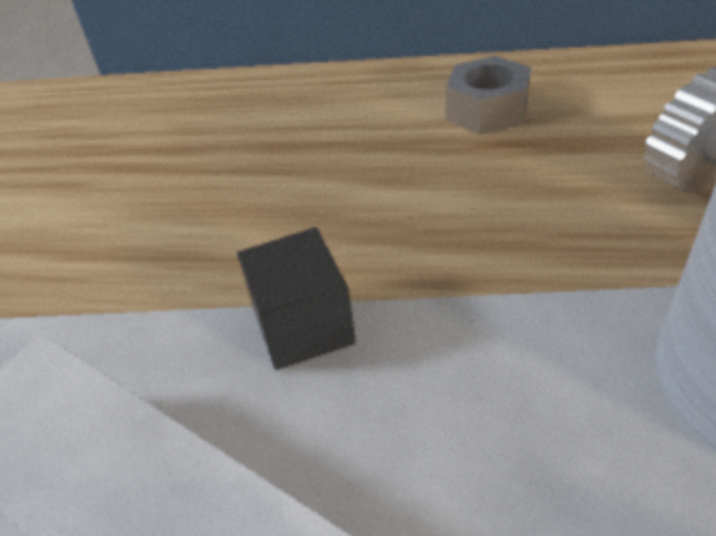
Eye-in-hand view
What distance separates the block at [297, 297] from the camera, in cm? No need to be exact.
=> About 23 cm from the camera.
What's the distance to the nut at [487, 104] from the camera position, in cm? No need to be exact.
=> Approximately 33 cm.
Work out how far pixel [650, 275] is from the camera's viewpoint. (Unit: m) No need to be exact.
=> 0.27 m from the camera.
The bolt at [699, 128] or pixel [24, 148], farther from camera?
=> Pixel [24, 148] is farther.
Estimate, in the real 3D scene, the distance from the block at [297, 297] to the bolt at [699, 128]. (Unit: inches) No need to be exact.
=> Around 7 in, point to point.
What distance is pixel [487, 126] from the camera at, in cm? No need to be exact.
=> Pixel [487, 126] sits about 34 cm away.
